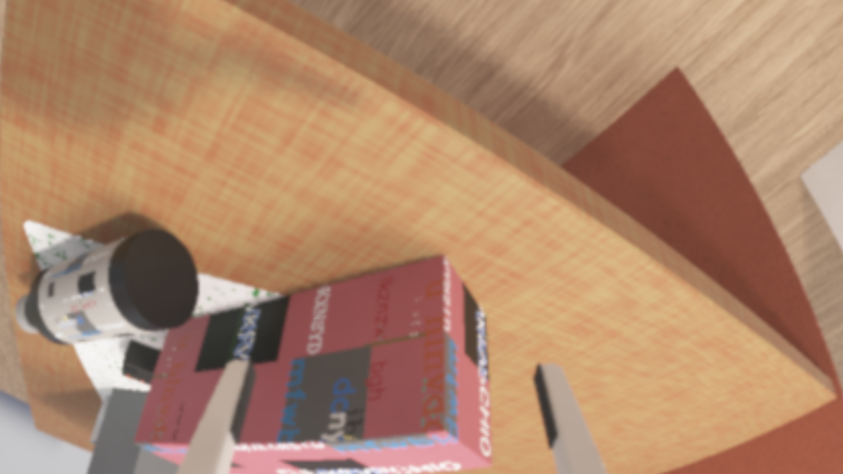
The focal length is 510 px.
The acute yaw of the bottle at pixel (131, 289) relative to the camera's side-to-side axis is 23 degrees.
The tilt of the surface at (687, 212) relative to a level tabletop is 90 degrees.
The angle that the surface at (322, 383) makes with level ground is 90 degrees.
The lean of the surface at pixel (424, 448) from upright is 90 degrees.
